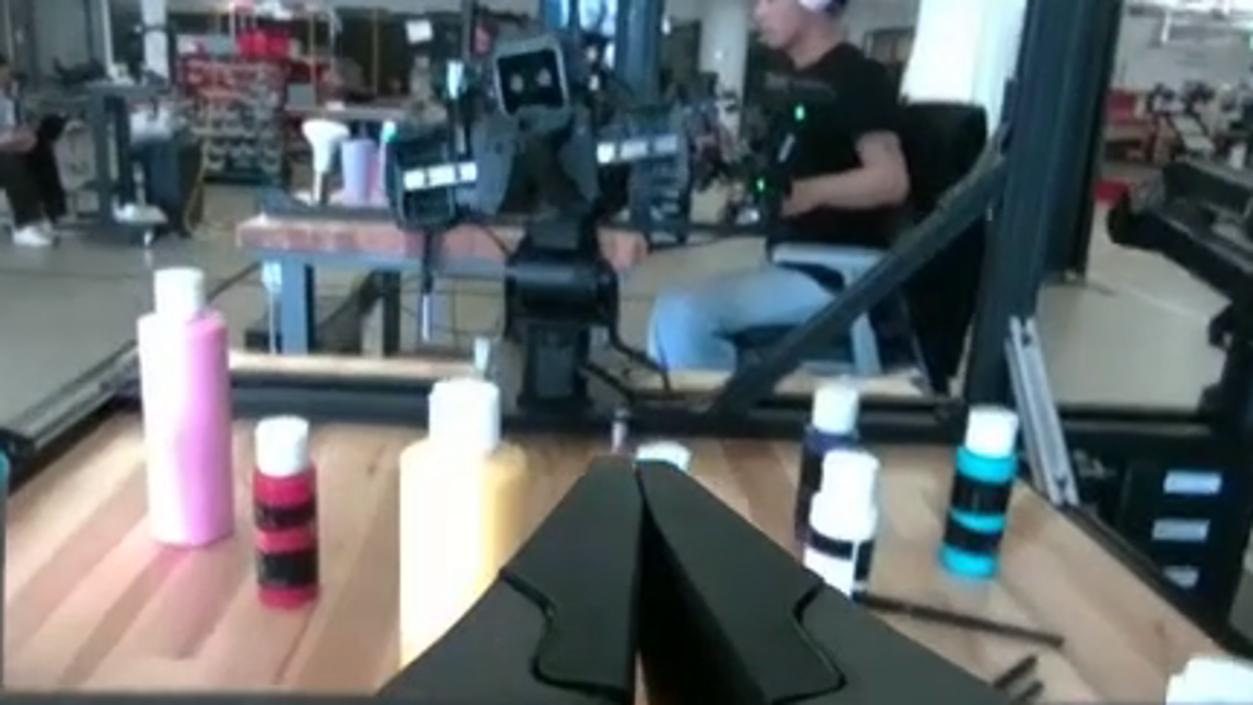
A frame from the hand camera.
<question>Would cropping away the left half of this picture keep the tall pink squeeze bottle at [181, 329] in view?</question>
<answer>no</answer>
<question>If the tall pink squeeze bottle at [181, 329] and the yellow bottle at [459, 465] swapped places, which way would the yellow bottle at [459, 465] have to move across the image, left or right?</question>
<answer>left</answer>
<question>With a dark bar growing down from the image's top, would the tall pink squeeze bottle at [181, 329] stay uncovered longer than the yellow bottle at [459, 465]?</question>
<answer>no</answer>
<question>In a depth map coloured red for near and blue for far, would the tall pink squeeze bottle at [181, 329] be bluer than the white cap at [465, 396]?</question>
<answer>yes</answer>
